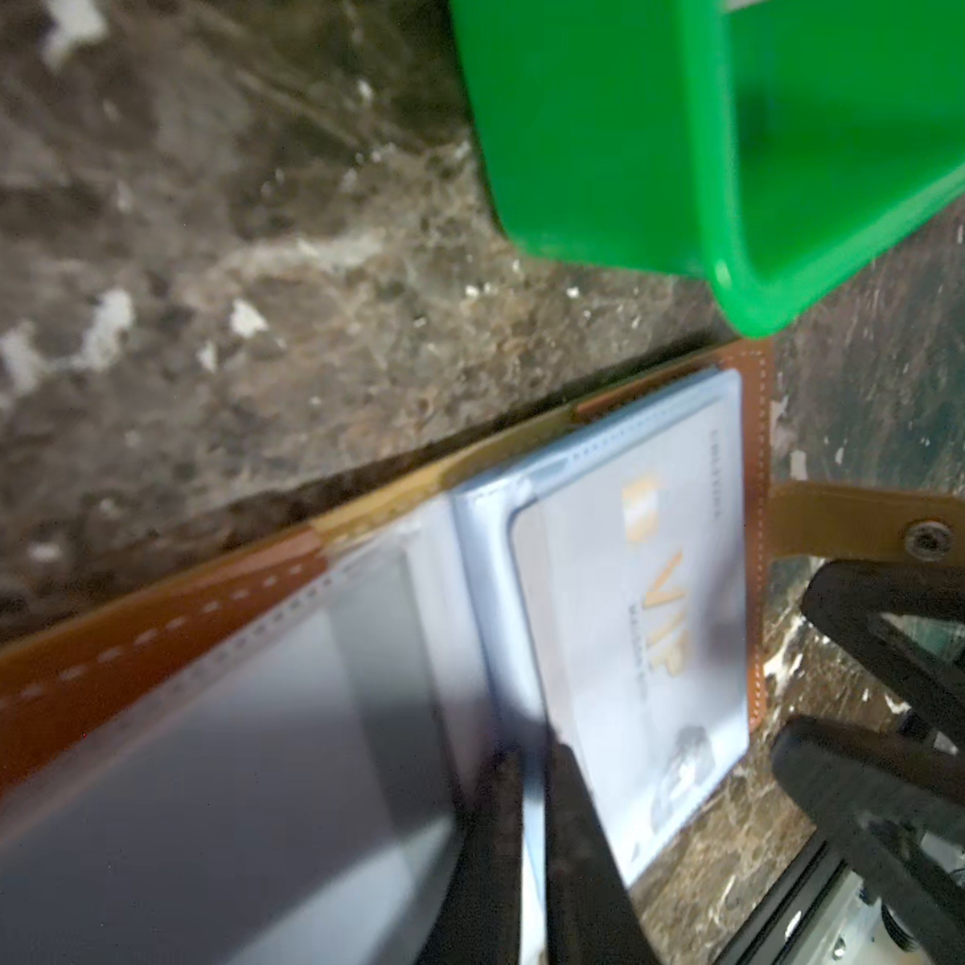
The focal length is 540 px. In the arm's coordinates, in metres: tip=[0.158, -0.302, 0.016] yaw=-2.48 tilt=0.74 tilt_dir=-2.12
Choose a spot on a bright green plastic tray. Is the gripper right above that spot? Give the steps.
Bright green plastic tray: pixel (846, 129)
Where the gripper would land: (499, 758)
Error right in the picture ≈ 0.071 m
Error up in the picture ≈ 0.107 m
Picture right, in the arm's axes = (cos(yaw), sin(yaw)) = (cos(-2.48), sin(-2.48)) = (-0.789, -0.614)
Picture up, in the arm's axes = (-sin(yaw), cos(yaw)) = (0.614, -0.789)
Move = error right * picture right + error up * picture up = 0.071 * (-0.789, -0.614) + 0.107 * (0.614, -0.789) = (0.010, -0.128) m
New position = tip + move = (0.158, -0.302) + (0.010, -0.128) = (0.168, -0.430) m
Distance to move = sqrt(0.010^2 + (-0.128)^2) = 0.128 m
Lined up (within 0.02 m)? 0.128 >= 0.02, so no
